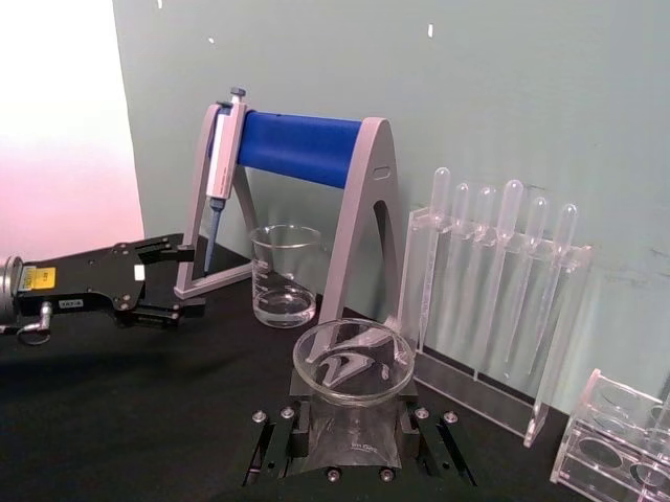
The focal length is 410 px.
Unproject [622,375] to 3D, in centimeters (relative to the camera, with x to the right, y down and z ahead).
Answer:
(26.2, 11.3, 37.0)

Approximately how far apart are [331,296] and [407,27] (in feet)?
0.969

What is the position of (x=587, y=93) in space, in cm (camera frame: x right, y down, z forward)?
(21.0, -13.0, 33.6)

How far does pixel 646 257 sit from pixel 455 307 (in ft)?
0.608

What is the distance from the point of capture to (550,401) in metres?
0.404

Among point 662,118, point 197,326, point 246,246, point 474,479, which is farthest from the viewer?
point 246,246

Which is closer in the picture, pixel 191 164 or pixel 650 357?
pixel 650 357

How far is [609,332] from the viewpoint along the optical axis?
0.368m

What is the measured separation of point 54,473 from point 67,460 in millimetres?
12

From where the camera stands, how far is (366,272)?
560 millimetres

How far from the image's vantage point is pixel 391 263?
478 mm

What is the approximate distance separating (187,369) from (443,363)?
0.942 feet

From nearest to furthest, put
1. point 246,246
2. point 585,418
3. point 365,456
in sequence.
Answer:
point 365,456
point 585,418
point 246,246

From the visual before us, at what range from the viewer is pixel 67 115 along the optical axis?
0.867 meters

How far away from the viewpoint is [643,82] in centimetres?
31.0

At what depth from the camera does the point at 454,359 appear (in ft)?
1.584

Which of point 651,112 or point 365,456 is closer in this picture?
point 365,456

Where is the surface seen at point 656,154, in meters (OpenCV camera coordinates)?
(0.250, -0.075, 0.314)

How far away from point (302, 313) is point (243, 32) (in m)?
0.431

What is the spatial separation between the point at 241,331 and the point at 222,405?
134 millimetres

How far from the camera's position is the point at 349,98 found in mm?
511

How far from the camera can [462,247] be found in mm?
432

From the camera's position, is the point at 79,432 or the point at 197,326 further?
the point at 197,326
